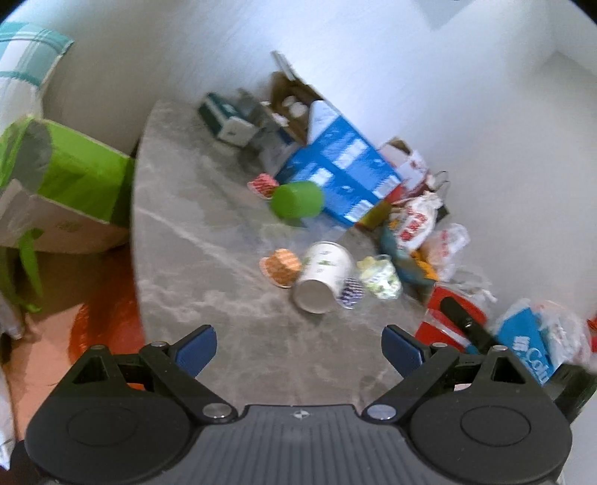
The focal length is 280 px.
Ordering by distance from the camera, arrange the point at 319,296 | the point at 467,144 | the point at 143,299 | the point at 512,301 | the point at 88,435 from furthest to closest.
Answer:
the point at 467,144, the point at 512,301, the point at 319,296, the point at 143,299, the point at 88,435

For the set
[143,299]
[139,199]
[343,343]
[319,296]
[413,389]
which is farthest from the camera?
[343,343]

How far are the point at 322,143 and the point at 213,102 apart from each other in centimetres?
27.8

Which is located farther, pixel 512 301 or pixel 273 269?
pixel 512 301

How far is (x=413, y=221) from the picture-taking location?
27.21 inches

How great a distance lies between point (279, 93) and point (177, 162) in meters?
0.403

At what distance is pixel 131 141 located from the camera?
562 mm

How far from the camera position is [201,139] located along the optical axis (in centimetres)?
47.5

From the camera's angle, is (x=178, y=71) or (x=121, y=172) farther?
(x=178, y=71)

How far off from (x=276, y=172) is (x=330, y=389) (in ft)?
1.431

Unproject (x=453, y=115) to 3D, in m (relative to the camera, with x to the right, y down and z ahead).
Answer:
(0.635, -0.610, 0.885)

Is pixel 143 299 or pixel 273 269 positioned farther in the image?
pixel 273 269

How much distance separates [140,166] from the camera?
29.4cm

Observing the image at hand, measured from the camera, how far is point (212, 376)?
19.5cm

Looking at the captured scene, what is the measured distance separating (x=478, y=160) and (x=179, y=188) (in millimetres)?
1222

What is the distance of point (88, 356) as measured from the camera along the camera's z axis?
7.3 centimetres

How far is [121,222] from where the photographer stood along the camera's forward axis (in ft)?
1.216

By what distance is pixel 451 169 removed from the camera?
1.073m

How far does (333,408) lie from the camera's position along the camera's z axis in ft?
0.201

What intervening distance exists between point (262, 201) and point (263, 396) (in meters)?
0.339

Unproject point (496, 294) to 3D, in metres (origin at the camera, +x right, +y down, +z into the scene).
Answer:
(0.782, 0.116, 0.890)

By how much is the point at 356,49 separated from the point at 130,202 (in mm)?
691

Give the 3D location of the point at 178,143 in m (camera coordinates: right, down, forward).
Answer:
(-0.202, -0.206, 0.406)
